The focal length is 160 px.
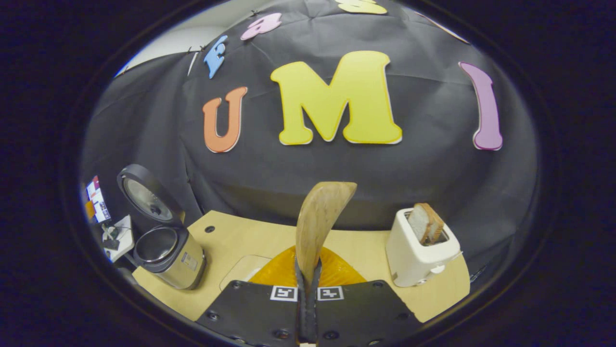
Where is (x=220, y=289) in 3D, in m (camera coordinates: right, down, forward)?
(-0.242, 0.328, 0.309)

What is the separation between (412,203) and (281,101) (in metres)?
0.51

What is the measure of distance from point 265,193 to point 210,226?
368 mm

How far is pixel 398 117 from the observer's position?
0.961 ft

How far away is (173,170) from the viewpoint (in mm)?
680

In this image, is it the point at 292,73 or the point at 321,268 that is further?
the point at 292,73

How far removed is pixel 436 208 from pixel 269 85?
698 mm

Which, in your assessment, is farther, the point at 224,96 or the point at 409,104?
the point at 224,96

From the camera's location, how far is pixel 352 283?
77mm

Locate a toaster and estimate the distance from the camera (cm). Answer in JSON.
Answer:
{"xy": [417, 248], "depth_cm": 22.7}

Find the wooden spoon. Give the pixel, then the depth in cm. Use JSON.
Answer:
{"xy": [318, 219], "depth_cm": 9.3}

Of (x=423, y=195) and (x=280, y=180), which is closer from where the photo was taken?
(x=423, y=195)

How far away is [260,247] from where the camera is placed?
1.655 feet

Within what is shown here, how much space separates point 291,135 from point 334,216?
1.350ft

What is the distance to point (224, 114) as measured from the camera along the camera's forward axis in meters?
0.55

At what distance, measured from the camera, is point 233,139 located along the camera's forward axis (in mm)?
565

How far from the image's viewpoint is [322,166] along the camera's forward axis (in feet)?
1.47

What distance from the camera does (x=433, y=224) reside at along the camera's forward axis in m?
0.25

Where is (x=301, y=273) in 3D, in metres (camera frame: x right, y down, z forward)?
(-0.002, 0.064, 0.092)
